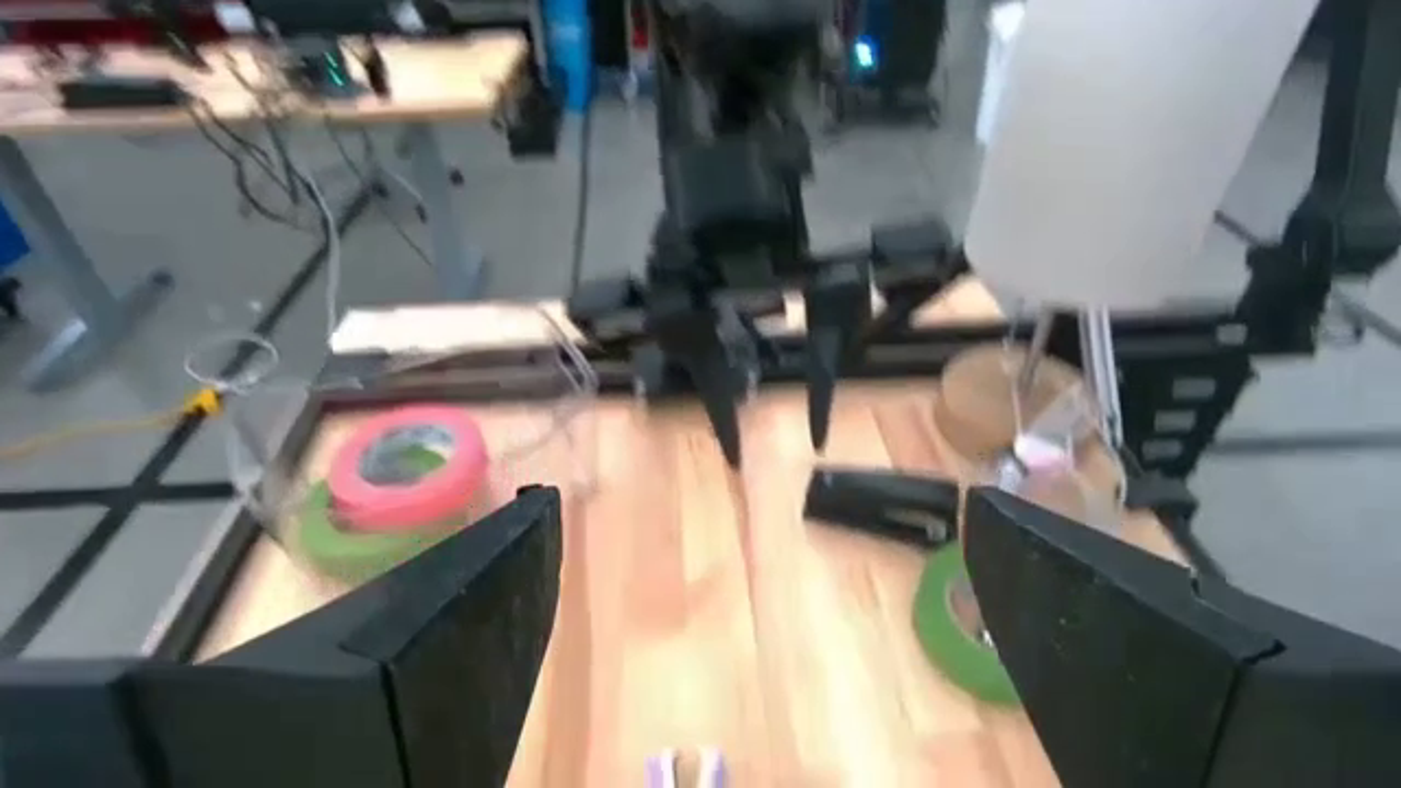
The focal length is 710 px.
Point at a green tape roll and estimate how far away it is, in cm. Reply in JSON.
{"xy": [966, 659], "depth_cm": 45.0}
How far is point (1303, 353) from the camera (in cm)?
73.5
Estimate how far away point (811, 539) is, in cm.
56.0
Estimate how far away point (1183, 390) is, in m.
0.738
